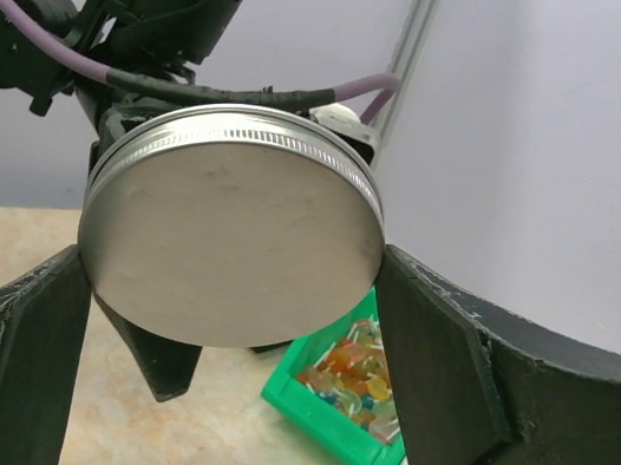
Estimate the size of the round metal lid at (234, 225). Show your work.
True span ≈ 7.5 cm
Endpoints: (80, 225), (381, 225)
Span in pixels = 381 − 80 = 301 px
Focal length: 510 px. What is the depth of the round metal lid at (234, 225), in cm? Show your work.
Depth = focal length × true span ÷ span in pixels = 510 × 7.5 ÷ 301 = 12.7 cm
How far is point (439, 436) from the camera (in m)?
0.101
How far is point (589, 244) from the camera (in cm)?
61.1
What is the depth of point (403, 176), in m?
0.880
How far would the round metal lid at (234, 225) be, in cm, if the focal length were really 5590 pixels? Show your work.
Depth = focal length × true span ÷ span in pixels = 5590 × 7.5 ÷ 301 = 139.3 cm
